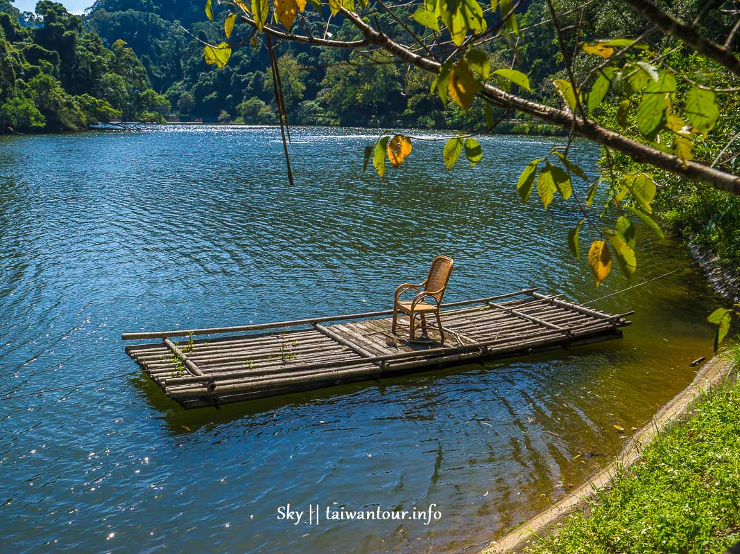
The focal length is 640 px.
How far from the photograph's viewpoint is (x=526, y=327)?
42.0ft

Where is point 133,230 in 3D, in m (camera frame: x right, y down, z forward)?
(-8.93, -1.74, 23.88)

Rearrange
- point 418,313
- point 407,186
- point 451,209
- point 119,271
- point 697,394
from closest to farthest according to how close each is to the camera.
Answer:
point 697,394 → point 418,313 → point 119,271 → point 451,209 → point 407,186

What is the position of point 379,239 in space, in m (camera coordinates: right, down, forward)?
(0.34, -1.35, 22.73)

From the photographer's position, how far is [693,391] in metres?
9.32

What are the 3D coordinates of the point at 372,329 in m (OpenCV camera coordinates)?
(0.04, 1.03, 12.33)

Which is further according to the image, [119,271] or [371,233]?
[371,233]

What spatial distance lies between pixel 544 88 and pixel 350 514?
5244 mm

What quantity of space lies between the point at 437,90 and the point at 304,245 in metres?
19.9

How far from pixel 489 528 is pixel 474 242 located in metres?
15.8

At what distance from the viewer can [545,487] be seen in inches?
311

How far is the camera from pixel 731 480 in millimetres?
5791

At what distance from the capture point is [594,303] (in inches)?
612

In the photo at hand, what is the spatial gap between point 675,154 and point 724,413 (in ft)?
20.6

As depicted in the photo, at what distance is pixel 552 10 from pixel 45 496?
27.0 feet

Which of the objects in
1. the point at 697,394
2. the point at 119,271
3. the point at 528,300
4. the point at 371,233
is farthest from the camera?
the point at 371,233

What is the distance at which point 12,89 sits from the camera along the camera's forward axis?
79062mm

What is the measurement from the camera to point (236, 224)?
2529cm

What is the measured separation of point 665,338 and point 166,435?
9910 millimetres

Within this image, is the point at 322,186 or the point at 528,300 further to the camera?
the point at 322,186

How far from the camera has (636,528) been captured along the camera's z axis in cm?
546

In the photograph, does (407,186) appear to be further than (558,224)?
Yes

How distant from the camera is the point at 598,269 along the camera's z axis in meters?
2.29
